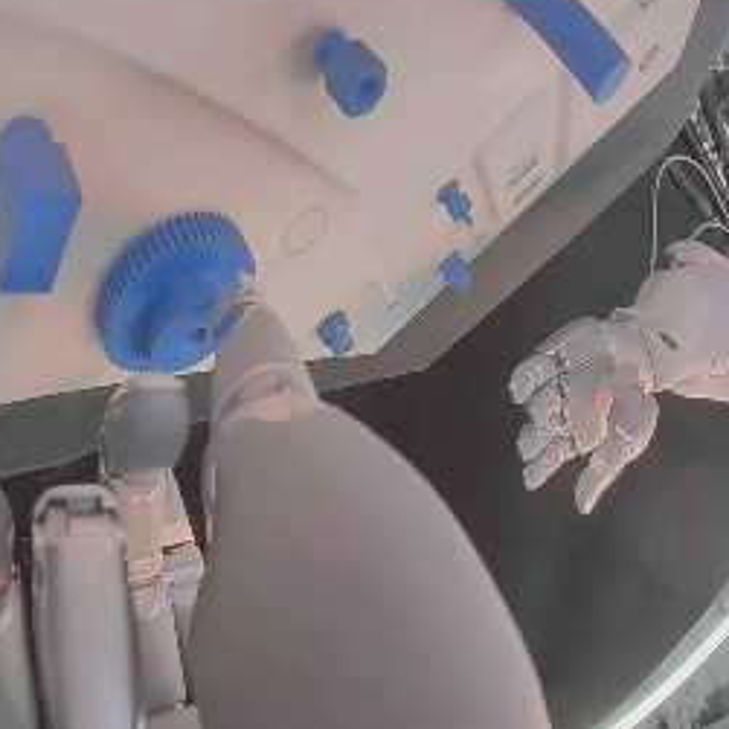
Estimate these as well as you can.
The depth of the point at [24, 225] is 5.3cm.
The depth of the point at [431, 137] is 17.0cm.
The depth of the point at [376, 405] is 99.4cm.
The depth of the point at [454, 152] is 20.2cm.
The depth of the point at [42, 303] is 9.6cm.
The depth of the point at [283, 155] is 12.9cm.
